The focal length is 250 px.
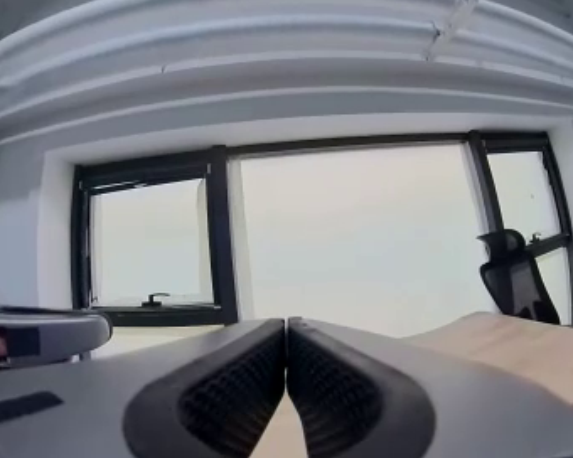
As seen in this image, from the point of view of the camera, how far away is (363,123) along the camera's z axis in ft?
4.000

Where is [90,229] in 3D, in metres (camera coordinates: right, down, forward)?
(-1.166, 0.032, 1.302)

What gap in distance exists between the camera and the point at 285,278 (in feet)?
4.494

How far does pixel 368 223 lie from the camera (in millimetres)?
1417

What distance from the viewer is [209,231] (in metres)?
1.271

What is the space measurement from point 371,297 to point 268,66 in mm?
1316

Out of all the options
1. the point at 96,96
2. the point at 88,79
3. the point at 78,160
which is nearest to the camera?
the point at 88,79

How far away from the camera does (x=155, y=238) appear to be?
133.4cm

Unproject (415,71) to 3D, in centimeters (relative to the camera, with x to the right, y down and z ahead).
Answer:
(69.9, -83.0, 112.0)

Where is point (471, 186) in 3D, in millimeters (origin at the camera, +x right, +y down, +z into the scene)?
(1242, -262, 1475)

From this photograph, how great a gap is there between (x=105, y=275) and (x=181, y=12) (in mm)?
1401

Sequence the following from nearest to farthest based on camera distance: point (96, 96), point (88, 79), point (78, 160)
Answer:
point (88, 79) < point (96, 96) < point (78, 160)

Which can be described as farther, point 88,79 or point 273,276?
point 273,276

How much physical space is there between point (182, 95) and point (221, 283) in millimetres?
947

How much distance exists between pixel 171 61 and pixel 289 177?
0.840 meters

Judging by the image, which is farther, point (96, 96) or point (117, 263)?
point (117, 263)

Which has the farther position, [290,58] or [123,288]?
[123,288]

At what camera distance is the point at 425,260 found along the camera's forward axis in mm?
1419

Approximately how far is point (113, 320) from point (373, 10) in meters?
1.923

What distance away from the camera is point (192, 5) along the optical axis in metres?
0.619

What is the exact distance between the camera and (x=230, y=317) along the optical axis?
48.95 inches

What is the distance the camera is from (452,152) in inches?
58.58

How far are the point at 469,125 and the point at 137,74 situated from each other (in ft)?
6.142
